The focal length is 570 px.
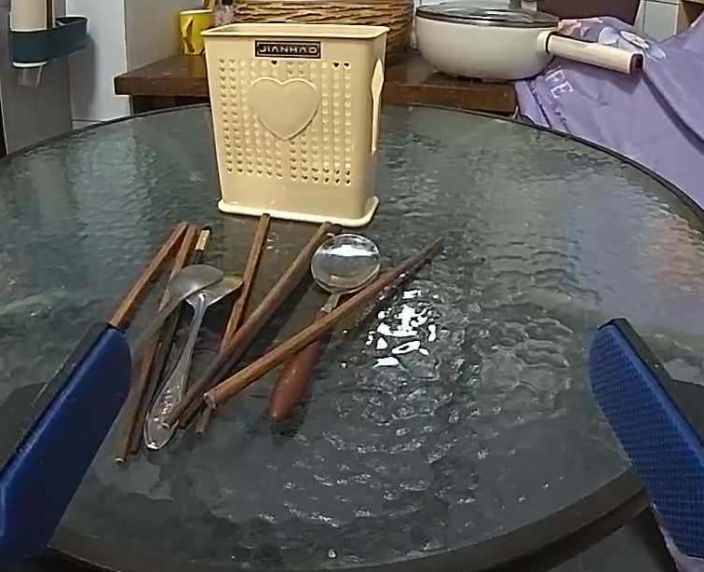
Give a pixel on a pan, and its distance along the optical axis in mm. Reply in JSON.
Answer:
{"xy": [480, 43], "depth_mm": 912}

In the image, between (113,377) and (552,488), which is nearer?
(113,377)

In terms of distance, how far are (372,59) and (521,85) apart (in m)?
0.66

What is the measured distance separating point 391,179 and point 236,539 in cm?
41.7

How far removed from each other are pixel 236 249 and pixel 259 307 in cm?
10.0

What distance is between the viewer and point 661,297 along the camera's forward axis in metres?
0.37

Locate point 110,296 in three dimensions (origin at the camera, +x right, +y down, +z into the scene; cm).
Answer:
(-16.3, 1.3, 36.8)

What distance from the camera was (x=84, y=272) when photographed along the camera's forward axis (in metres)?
0.39

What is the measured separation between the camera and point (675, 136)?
78.1 cm

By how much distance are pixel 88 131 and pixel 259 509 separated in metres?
0.63

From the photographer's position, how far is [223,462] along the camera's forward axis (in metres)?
0.26

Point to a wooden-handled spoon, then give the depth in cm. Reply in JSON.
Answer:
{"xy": [345, 262], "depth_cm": 38.9}

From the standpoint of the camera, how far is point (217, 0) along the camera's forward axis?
128.4 centimetres

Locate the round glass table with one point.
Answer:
[527,229]

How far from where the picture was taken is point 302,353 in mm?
312

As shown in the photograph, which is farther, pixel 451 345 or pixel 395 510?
pixel 451 345

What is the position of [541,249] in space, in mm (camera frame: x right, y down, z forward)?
(150, -25, 438)

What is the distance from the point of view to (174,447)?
26.1cm

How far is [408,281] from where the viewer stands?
15.62 inches

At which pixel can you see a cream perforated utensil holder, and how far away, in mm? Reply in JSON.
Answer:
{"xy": [294, 127], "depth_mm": 432}

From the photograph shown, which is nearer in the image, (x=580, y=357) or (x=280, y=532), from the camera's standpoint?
(x=280, y=532)
